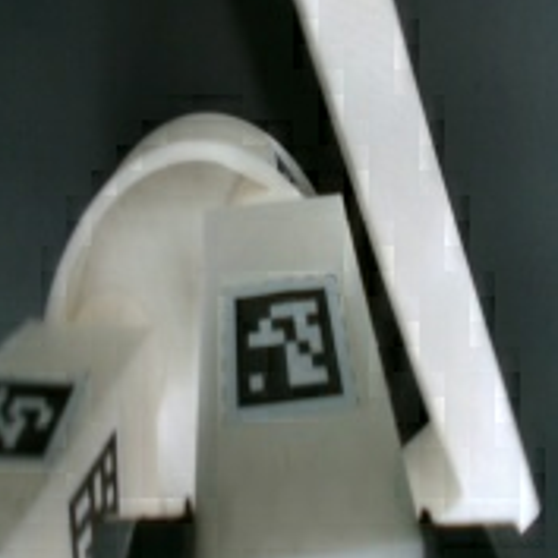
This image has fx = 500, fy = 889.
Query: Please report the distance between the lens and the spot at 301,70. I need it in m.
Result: approximately 0.163 m
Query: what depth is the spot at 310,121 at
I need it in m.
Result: approximately 0.166 m
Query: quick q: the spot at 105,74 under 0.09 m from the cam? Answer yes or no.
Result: no
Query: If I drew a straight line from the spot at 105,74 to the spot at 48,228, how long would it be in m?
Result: approximately 0.036 m
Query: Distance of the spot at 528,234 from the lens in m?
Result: approximately 0.178 m
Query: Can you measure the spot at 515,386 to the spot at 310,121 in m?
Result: approximately 0.096 m
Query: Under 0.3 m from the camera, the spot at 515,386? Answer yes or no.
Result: yes
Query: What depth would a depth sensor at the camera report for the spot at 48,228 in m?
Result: approximately 0.167 m
